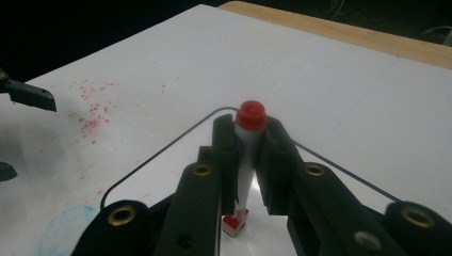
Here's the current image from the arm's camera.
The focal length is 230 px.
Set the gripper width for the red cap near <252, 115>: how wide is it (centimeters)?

1.1 centimeters

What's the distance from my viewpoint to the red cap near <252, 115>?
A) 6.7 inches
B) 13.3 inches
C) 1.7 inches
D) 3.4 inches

D

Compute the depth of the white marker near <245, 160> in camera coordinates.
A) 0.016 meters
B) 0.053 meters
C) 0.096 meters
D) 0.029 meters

C

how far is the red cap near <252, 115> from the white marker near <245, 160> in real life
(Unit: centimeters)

2.0 centimeters

